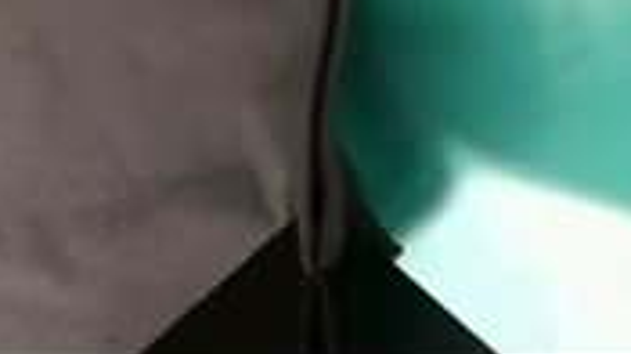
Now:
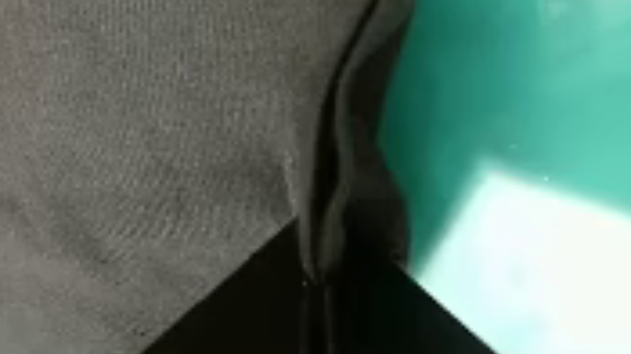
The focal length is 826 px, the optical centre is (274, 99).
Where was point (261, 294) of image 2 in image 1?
on the gripper
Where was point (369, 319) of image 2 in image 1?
on the gripper
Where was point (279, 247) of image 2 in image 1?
on the gripper
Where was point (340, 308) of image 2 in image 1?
on the gripper
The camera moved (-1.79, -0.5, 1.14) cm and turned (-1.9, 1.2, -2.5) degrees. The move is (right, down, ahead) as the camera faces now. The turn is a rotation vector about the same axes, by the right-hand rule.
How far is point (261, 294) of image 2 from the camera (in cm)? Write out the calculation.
Same point in image 1: it moves with the camera, so can't triangulate
Depth ~ 12.4 cm
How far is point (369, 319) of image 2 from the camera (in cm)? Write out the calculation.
Same point in image 1: it moves with the camera, so can't triangulate
Depth ~ 11.5 cm
